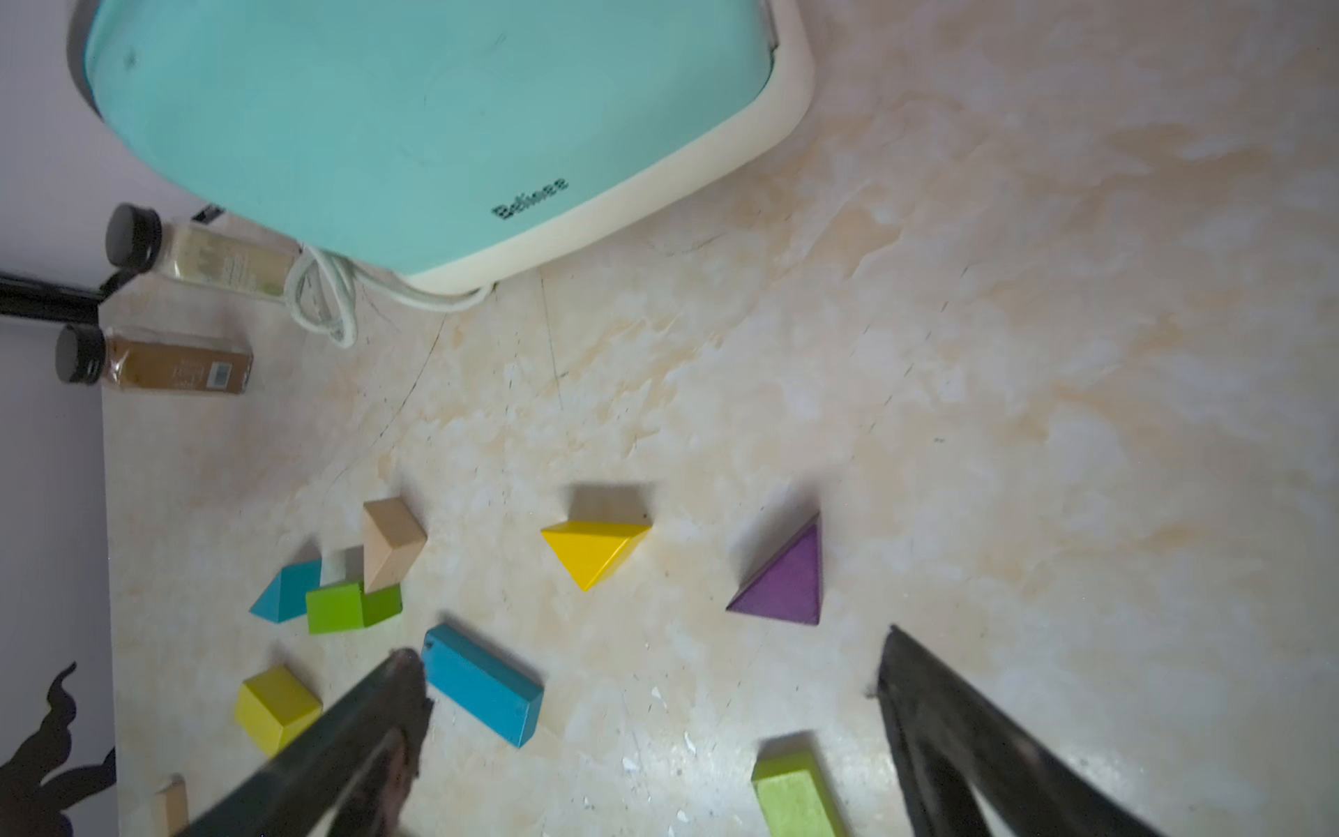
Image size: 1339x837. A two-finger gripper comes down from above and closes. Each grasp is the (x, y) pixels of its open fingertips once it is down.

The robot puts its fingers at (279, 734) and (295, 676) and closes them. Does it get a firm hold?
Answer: Yes

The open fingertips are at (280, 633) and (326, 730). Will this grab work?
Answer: No

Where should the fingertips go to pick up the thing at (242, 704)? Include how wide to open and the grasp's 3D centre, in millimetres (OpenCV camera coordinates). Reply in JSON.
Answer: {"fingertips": [[268, 647], [308, 750]], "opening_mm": 86, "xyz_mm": [-300, 221, 382]}

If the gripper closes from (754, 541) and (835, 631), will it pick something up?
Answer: Yes

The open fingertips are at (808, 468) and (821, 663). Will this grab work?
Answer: Yes

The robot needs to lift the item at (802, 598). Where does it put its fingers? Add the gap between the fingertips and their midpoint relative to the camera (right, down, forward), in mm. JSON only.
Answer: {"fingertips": [[753, 540], [846, 616]], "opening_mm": 53, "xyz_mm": [70, 78, 231]}

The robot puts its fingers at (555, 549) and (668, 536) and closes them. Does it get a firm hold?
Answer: Yes

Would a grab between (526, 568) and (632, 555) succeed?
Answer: No

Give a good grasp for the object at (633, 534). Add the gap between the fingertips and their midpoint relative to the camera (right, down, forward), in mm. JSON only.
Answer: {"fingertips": [[604, 597], [605, 504]], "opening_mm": 50, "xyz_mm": [-30, 78, 275]}

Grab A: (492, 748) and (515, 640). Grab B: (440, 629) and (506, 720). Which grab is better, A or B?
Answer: A

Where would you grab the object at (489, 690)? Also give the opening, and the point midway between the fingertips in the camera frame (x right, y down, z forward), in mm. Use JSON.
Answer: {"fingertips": [[466, 737], [499, 622]], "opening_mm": 78, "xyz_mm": [-114, 168, 310]}

